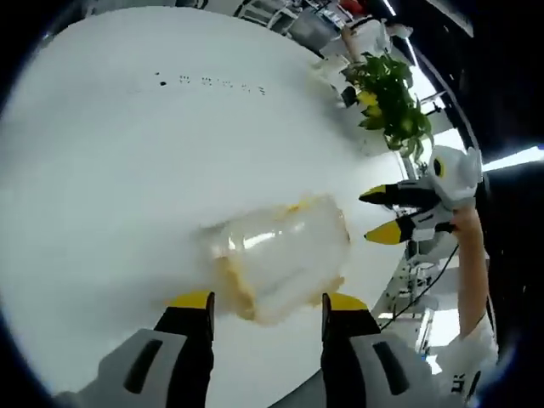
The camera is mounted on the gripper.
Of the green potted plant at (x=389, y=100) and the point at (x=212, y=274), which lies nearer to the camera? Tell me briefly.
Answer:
Looks like the point at (x=212, y=274).
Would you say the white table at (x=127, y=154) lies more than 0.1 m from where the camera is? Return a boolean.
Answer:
true
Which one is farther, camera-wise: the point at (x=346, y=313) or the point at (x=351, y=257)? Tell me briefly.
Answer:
The point at (x=351, y=257) is deeper.
